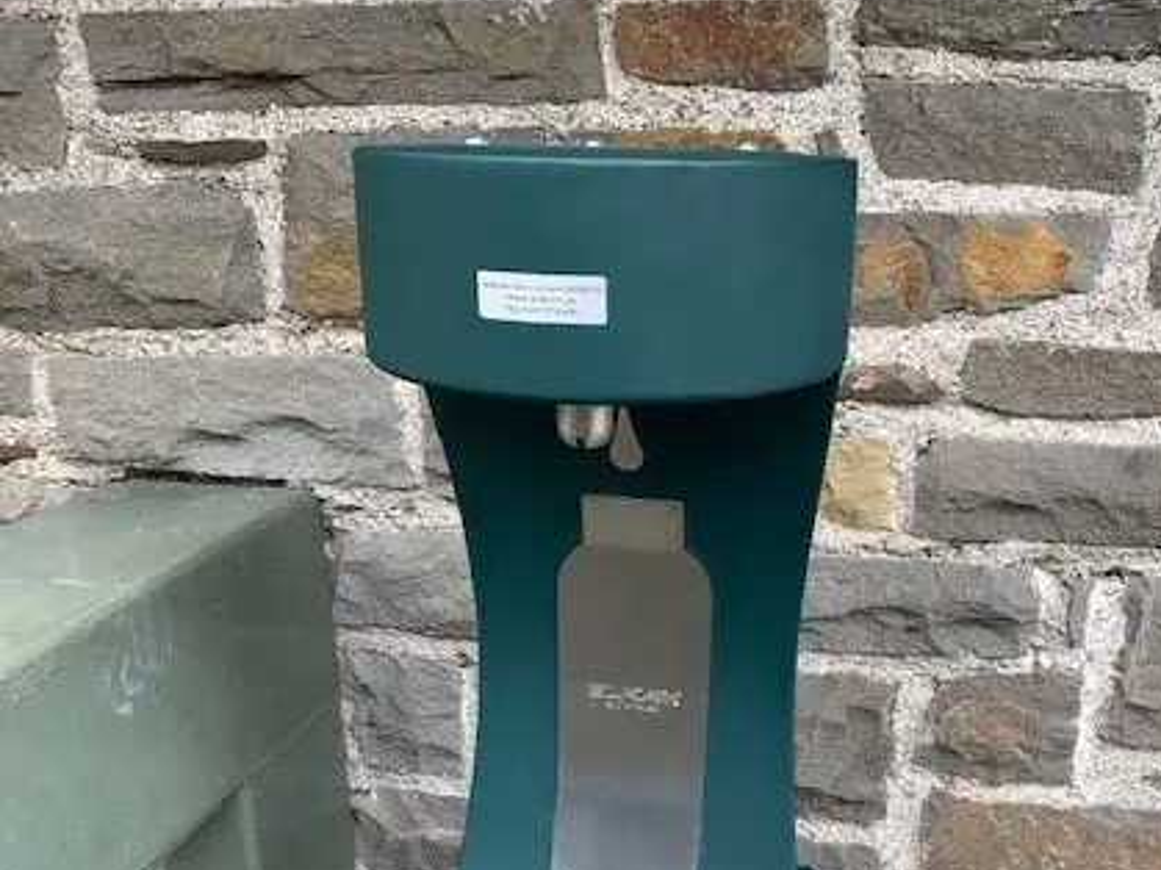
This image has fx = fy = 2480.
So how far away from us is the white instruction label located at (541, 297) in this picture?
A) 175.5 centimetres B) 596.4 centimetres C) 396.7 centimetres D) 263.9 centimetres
A
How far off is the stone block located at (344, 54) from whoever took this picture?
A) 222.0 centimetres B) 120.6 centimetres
A
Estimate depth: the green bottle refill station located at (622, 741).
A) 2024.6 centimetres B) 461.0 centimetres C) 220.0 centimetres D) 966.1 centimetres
C
